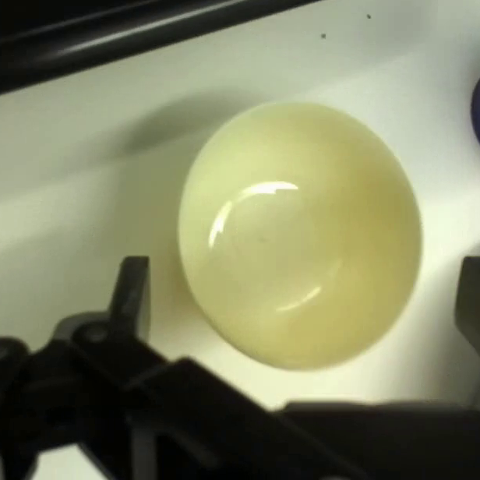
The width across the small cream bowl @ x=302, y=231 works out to 8.0 centimetres.
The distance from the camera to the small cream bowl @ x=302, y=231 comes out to 20.8 centimetres.
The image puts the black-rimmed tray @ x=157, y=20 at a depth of 17.7 centimetres.
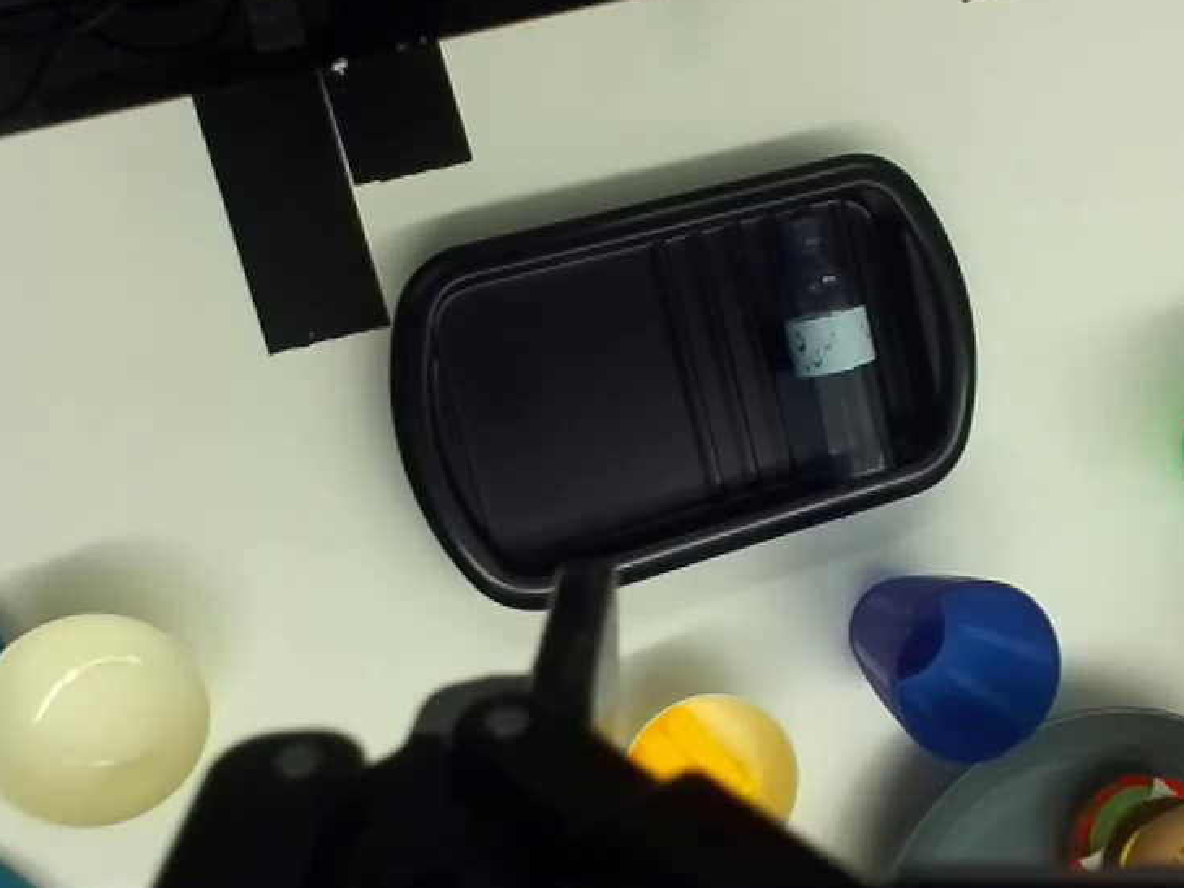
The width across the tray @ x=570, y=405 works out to 15.4 centimetres.
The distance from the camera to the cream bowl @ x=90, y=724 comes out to 46.9 centimetres.
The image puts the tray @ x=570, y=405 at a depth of 51.9 centimetres.
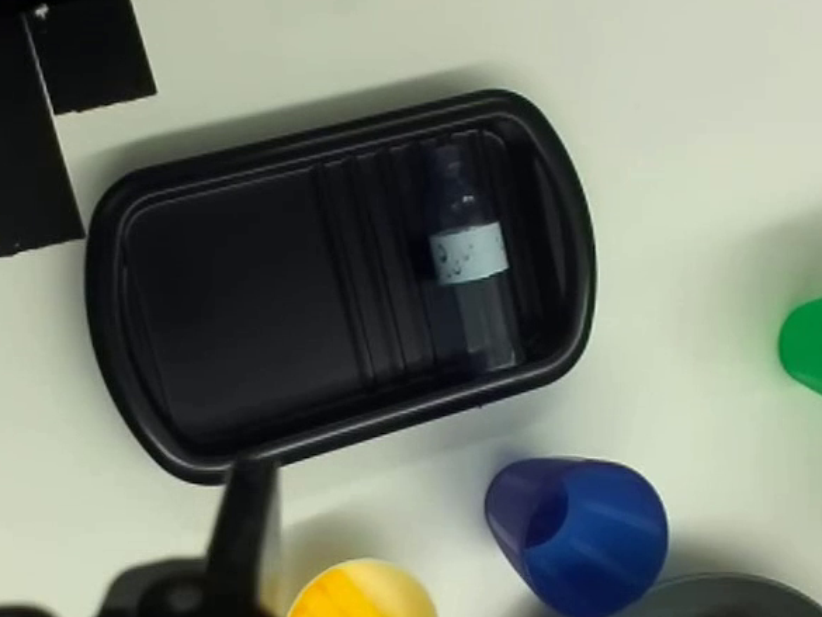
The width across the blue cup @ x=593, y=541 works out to 7.7 centimetres.
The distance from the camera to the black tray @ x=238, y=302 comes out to 51.5 centimetres.
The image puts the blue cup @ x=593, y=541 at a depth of 48.7 centimetres.
